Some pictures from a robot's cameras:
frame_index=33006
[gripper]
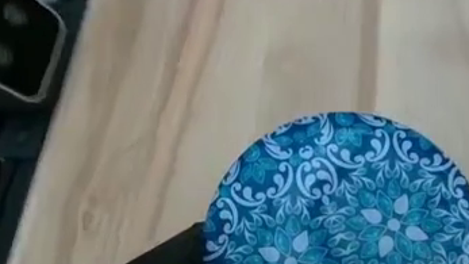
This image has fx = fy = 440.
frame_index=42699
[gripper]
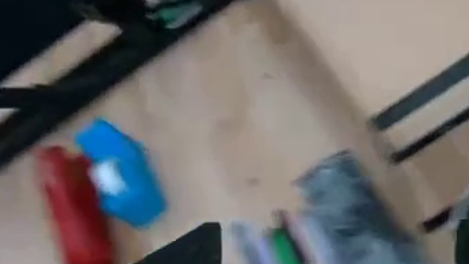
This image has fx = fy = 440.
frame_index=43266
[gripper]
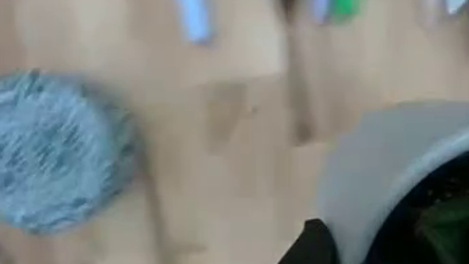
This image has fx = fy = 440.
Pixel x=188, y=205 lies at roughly 21.0 centimeters from the camera.
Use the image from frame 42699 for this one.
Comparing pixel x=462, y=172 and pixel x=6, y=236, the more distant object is pixel x=6, y=236.
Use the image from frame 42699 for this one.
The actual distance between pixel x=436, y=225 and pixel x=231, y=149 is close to 23.8 centimeters.
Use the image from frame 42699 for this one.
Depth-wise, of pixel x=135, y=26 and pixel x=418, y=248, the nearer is pixel x=418, y=248.
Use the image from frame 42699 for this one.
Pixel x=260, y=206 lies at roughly 44.2 centimeters from the camera.
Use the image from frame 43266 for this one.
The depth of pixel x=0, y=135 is 18.1 centimeters.
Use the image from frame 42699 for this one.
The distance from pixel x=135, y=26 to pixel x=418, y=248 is 45.0 centimeters.
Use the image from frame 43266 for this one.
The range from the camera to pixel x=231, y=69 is 20.2 centimeters.
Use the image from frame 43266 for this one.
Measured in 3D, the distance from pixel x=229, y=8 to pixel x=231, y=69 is 2.7 centimeters.
